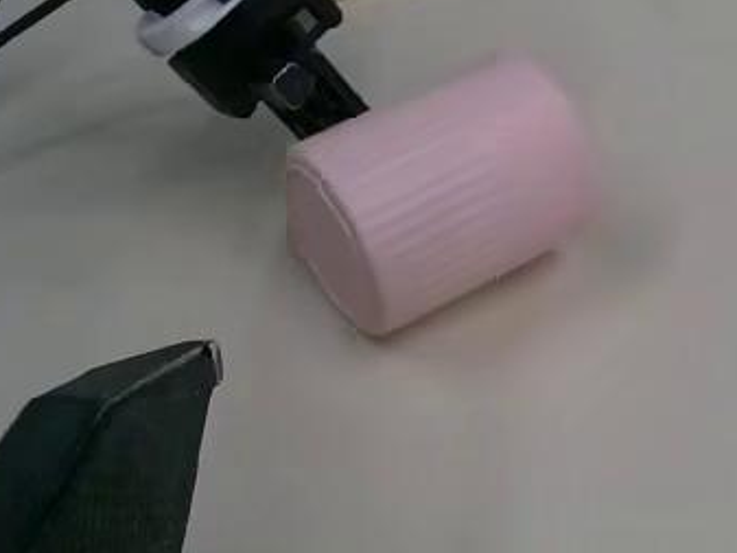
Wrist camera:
By my estimate, the point at x=322, y=143 is 30.6 centimeters from the camera.
Of the point at x=248, y=261 and the point at x=495, y=512, the shallower in depth is the point at x=495, y=512.
The range from the camera to the point at x=18, y=420 is 7.7 centimeters.
